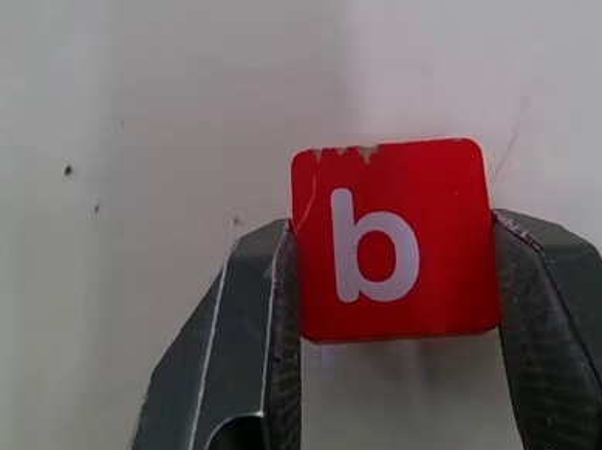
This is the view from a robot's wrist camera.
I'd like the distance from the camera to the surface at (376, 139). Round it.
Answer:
Approx. 4 inches
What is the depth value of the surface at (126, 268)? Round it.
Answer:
Approx. 4 inches
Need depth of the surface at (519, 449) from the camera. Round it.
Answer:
Approx. 4 inches
